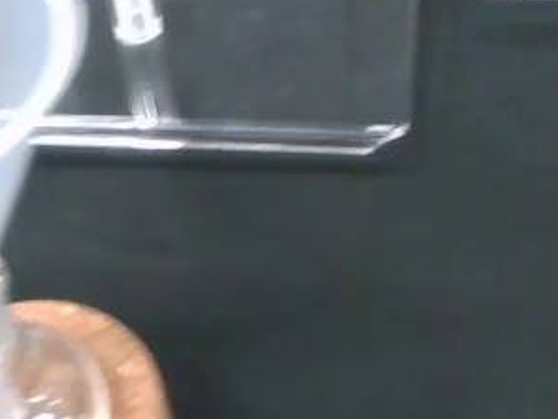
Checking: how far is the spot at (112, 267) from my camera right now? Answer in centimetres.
It's 36.9 centimetres away.
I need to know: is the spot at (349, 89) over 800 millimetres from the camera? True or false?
false
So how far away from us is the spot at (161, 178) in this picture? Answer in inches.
It's roughly 15.4 inches from the lens.
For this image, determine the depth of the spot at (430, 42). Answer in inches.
I'd say 16.6 inches.
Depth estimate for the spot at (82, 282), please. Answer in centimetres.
Depth: 36.6 centimetres.
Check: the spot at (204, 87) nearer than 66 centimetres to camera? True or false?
true
